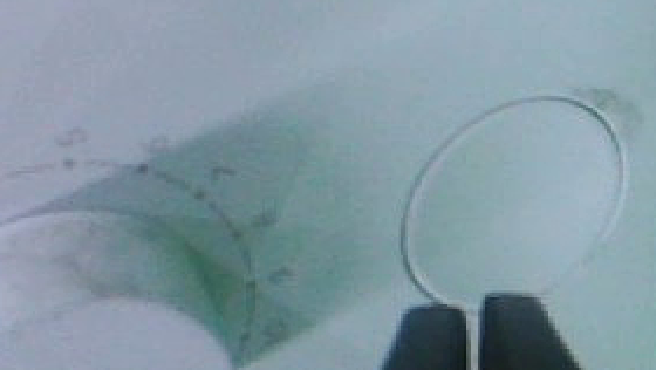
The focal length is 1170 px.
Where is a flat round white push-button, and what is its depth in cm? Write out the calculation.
Location: (516, 197)
Opposite edges: (426, 290), (598, 118)
Span in the image = √((598 − 426)² + (290 − 118)²) = 243 px
True span ≈ 3.3 cm
Distance from the camera = focal length × true span ÷ span in the image = 1170 × 3.3 ÷ 243 = 15.9 cm
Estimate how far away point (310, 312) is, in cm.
15.2
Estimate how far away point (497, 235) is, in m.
0.157
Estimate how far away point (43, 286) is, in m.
0.124
